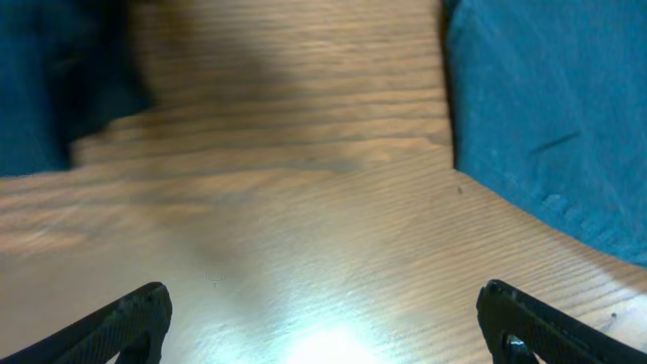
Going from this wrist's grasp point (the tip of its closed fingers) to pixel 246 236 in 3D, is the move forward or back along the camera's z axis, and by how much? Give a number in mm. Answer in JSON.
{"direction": "forward", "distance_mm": 122}

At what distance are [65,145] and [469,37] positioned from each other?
284 millimetres

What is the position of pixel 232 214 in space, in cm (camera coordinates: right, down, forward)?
(-6.2, 2.1, 21.6)

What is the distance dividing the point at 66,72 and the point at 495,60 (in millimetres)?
296

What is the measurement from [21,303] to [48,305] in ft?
0.042

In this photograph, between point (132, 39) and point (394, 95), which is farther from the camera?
point (394, 95)

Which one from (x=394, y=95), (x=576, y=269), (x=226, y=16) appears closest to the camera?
(x=226, y=16)

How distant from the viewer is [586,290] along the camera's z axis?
0.276m

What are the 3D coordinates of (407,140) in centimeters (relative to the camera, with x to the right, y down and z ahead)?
(6.2, -3.2, 25.1)

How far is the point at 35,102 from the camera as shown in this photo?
0.427ft

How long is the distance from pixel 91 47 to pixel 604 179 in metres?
0.392

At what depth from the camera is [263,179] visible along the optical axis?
223mm

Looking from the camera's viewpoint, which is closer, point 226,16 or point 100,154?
point 100,154

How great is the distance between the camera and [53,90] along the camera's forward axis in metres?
0.140

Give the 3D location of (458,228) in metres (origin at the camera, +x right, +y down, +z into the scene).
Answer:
(0.102, 0.035, 0.254)

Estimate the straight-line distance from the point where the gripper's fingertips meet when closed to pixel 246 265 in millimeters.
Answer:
133

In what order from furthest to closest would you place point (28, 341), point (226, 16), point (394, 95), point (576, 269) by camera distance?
point (576, 269), point (394, 95), point (226, 16), point (28, 341)

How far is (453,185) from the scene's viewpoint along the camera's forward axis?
0.840ft

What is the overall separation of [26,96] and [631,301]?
439 millimetres

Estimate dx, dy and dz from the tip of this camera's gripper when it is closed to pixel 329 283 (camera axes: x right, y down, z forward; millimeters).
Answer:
(2, 36, 131)

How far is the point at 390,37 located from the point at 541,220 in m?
0.195

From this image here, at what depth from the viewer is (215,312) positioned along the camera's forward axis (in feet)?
0.683

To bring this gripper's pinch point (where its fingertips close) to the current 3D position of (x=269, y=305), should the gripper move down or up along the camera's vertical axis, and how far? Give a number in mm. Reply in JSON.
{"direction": "down", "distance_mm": 48}

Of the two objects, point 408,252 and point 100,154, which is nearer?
point 100,154

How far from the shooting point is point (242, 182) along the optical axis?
0.220 meters

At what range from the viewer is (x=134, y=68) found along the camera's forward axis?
21.1cm

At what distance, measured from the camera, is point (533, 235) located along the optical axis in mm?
269
